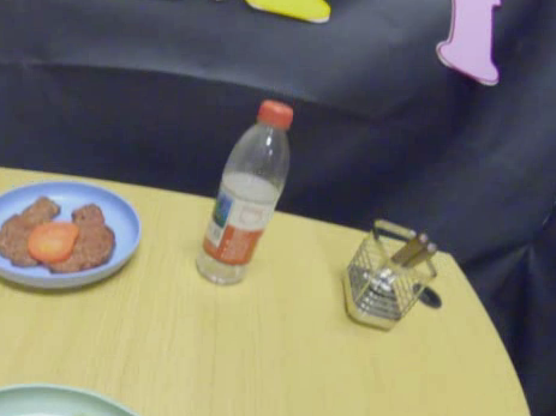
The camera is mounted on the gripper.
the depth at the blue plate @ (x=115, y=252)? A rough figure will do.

Maybe 420 millimeters.

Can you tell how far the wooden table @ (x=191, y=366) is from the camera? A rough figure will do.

It's 327 millimeters away.

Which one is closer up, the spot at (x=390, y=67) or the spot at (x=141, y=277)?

It's the spot at (x=141, y=277).

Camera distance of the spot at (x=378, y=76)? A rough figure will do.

701 millimeters, roughly.

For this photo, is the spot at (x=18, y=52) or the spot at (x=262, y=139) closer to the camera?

the spot at (x=262, y=139)

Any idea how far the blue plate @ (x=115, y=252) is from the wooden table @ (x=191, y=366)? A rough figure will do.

Roughly 184 millimeters.

